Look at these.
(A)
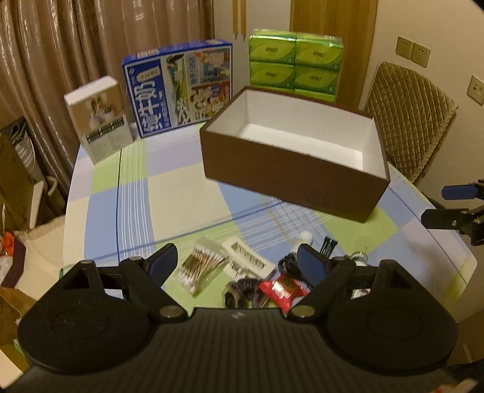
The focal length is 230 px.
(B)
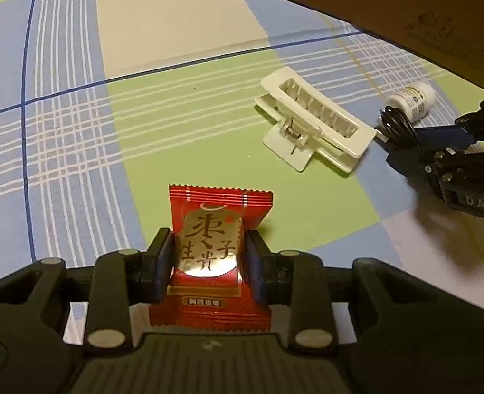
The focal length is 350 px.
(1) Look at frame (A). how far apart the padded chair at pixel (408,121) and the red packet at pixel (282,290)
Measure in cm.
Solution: About 91.9 centimetres.
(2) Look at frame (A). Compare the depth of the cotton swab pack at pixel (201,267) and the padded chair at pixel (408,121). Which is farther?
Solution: The padded chair.
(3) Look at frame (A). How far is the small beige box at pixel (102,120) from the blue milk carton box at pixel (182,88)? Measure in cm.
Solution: About 22.3 centimetres.
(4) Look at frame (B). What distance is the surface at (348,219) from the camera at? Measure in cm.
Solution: About 22.8 centimetres.
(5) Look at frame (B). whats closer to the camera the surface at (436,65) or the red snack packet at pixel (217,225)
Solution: The red snack packet at pixel (217,225).
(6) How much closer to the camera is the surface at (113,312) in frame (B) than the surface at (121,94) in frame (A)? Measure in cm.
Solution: 39.5 centimetres.
